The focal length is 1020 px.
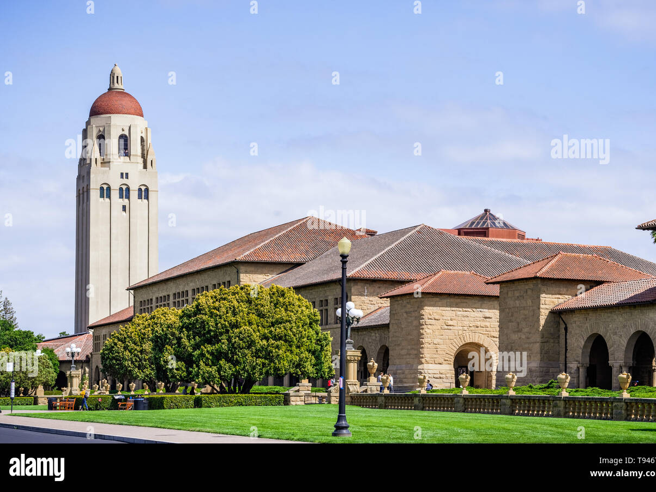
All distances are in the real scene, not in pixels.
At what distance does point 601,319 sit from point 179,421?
22.5m

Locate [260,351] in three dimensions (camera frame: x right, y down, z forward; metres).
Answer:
(-3.56, 5.53, 53.84)

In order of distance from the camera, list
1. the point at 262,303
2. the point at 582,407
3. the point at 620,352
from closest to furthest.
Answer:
the point at 582,407, the point at 620,352, the point at 262,303

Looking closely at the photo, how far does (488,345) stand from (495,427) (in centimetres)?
2705

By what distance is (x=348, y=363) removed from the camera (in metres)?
51.1

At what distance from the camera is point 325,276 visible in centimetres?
6994

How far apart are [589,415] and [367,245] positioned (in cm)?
4419

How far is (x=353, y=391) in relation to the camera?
4809 cm

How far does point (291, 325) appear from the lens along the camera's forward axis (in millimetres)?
54643

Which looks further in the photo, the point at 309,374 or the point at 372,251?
the point at 372,251

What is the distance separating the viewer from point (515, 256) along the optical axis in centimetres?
7189

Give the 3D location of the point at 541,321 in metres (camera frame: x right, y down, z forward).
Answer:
(10.23, 3.60, 48.98)

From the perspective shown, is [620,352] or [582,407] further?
[620,352]

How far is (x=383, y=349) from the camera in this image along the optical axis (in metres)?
60.9

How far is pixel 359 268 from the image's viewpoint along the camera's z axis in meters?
66.6

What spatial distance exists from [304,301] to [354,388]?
9.43 metres

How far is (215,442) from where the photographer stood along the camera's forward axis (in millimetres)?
24038

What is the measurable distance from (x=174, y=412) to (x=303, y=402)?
28.1 ft

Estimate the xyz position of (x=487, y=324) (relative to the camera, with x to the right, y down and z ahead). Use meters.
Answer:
(8.62, 4.25, 55.06)

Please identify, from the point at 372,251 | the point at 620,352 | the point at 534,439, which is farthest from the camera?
the point at 372,251

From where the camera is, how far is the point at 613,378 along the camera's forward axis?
154 ft

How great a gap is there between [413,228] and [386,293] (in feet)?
55.0

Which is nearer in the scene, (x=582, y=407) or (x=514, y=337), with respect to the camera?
(x=582, y=407)
